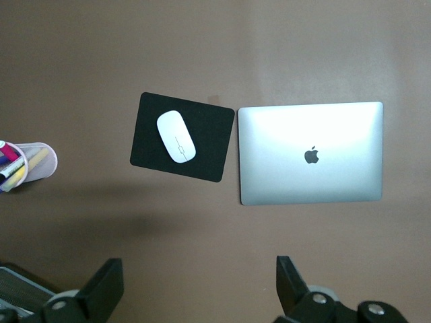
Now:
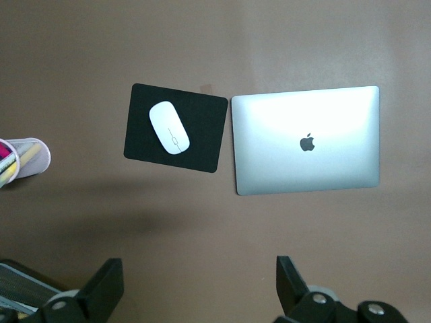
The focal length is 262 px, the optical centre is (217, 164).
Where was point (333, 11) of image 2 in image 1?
[339, 28]
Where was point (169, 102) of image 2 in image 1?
[177, 112]
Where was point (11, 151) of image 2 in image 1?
[19, 155]
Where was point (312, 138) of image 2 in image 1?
[316, 151]
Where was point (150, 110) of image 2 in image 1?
[158, 119]
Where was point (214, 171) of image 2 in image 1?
[219, 180]
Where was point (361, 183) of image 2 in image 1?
[363, 196]
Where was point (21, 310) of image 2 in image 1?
[19, 313]
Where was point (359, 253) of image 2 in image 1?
[360, 266]
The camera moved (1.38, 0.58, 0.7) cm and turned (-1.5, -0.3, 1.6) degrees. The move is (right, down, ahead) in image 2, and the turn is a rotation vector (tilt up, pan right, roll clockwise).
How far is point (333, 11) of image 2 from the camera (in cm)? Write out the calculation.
In image 1: (339, 28)
Lens distortion: small
Corrected for the turn = (339, 28) rotated by (1.5, 0.3, -1.6) degrees = (338, 15)
Shift in x = 338 − 333 = 5 px, too small to triangulate
Depth ≈ 51.8 cm
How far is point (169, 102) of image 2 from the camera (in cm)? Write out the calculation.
In image 1: (177, 112)
Lens distortion: small
Corrected for the turn = (177, 112) rotated by (1.5, 0.3, -1.6) degrees = (177, 106)
Shift in x = 177 − 169 = 8 px, too small to triangulate
Depth ≈ 54.9 cm
